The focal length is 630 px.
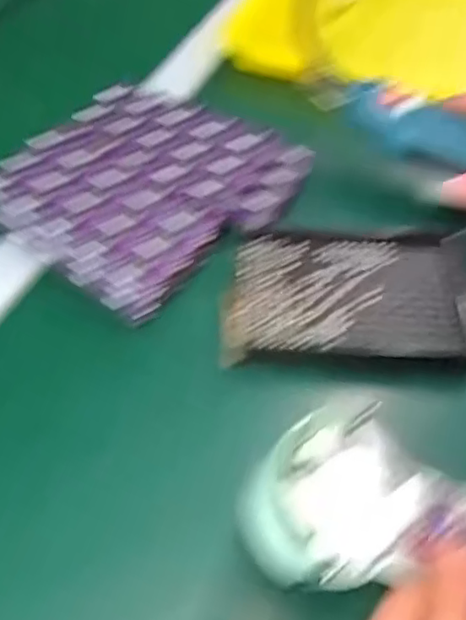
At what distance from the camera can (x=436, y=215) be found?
0.412 metres

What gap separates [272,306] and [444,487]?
0.141 m

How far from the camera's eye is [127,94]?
0.459 meters

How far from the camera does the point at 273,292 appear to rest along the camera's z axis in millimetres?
389

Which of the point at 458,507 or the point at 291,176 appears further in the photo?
the point at 291,176

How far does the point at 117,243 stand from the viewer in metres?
0.382

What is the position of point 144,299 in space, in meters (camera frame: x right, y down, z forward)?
(-0.054, -0.007, 0.377)

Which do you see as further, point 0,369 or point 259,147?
point 0,369

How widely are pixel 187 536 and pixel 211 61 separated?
0.480 m

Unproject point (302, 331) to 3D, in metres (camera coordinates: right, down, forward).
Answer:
(0.040, 0.012, 0.372)

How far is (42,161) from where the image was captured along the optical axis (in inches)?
16.00

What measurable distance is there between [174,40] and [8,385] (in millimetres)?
679

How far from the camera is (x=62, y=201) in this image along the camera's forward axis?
391 millimetres

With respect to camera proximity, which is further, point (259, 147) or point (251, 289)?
point (259, 147)

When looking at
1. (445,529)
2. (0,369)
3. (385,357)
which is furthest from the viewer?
(0,369)

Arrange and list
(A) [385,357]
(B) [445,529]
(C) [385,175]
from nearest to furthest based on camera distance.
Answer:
(B) [445,529] → (A) [385,357] → (C) [385,175]

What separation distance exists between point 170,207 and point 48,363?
0.998 ft

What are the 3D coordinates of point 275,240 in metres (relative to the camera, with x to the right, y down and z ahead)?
(0.027, -0.045, 0.410)

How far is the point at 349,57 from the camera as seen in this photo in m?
0.767

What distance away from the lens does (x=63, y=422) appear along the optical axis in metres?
0.655

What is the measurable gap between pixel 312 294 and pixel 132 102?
0.205 m

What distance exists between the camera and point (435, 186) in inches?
17.33

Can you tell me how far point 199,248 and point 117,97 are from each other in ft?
0.502
